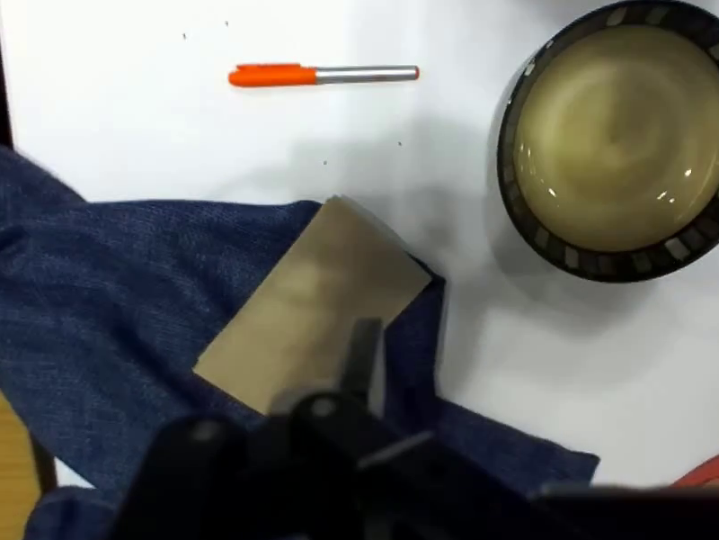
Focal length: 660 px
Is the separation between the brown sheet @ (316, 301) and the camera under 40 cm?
no

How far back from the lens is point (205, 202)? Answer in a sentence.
Judging by eye, point (205, 202) is 53 cm from the camera.

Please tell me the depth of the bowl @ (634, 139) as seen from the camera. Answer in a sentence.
The camera sees the bowl @ (634, 139) at a depth of 49 cm.

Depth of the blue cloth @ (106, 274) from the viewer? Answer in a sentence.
From the lens, the blue cloth @ (106, 274) is about 53 cm away.

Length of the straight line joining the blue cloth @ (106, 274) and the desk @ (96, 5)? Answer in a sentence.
In the real scene, the blue cloth @ (106, 274) and the desk @ (96, 5) are separated by 19 cm, point to point.

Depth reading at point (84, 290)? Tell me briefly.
The depth of point (84, 290) is 53 cm.

